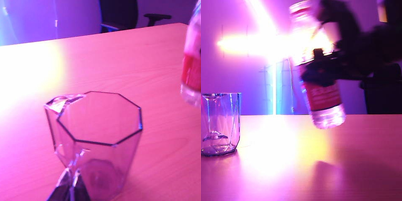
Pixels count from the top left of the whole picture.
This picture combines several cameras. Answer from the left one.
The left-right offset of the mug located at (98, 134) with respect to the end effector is seventeen millimetres right.
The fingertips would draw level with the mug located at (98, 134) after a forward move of one hundred twenty-three millimetres.
